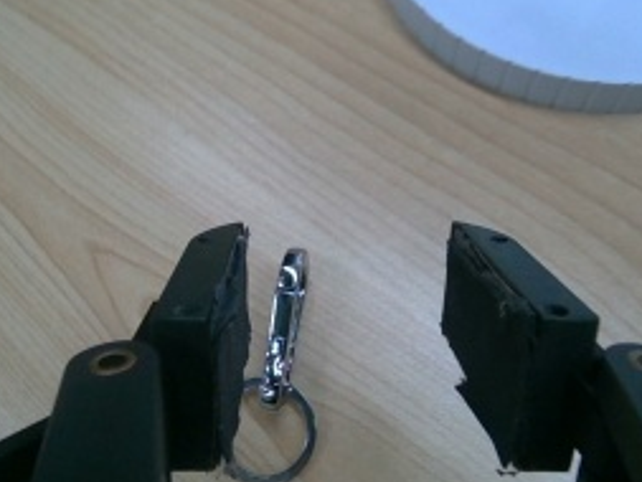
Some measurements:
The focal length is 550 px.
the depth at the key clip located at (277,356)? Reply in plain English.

Roughly 6.2 inches from the viewpoint.

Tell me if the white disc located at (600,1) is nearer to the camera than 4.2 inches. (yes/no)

No

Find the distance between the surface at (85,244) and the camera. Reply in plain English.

It's about 7.5 inches away.

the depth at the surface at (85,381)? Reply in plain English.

About 2.5 inches from the camera.

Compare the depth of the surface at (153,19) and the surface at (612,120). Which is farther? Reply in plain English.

The surface at (153,19) is the farther one.

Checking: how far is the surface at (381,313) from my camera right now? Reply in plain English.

6.9 inches or so.

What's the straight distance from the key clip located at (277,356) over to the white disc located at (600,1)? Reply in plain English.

The distance is about 7.0 inches.

